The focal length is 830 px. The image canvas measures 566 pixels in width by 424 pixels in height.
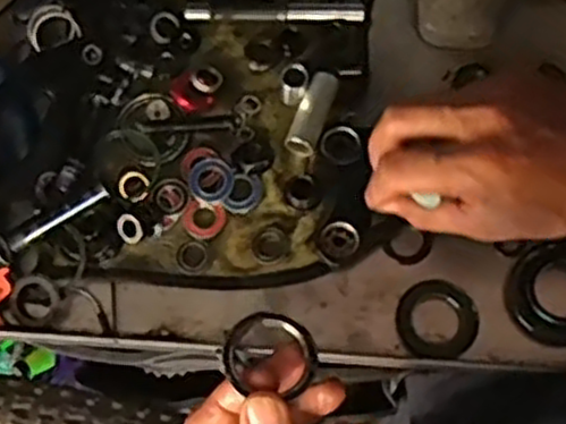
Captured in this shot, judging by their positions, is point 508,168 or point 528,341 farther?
point 528,341

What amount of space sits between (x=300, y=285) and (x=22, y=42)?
10.17 inches

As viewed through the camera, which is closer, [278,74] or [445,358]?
[445,358]

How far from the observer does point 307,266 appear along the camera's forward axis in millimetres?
529

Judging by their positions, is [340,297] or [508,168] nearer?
[508,168]

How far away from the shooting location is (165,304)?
20.90 inches

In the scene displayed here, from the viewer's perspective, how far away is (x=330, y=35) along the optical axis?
0.564 m

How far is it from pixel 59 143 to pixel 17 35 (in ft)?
0.280

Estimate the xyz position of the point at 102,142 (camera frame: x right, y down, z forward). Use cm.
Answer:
(-12.0, -4.7, 54.3)

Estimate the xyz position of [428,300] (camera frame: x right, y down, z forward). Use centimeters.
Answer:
(8.9, 5.5, 52.4)

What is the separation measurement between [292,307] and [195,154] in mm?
120

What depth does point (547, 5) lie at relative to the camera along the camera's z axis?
0.580 m

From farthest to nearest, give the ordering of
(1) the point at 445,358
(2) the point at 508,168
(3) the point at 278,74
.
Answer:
(3) the point at 278,74, (1) the point at 445,358, (2) the point at 508,168

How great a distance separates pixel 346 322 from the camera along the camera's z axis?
522 millimetres

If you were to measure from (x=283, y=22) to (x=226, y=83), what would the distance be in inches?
2.25

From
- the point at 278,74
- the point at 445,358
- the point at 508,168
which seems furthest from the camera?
the point at 278,74

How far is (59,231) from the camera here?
534 mm

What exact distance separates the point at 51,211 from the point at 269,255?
0.145 meters

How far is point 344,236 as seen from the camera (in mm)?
524

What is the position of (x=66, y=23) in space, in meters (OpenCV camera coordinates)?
(-0.151, -0.132, 0.565)

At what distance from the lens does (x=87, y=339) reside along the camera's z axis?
0.517 metres

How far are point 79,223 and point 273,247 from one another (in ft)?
0.417

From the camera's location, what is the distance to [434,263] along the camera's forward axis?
1.737ft
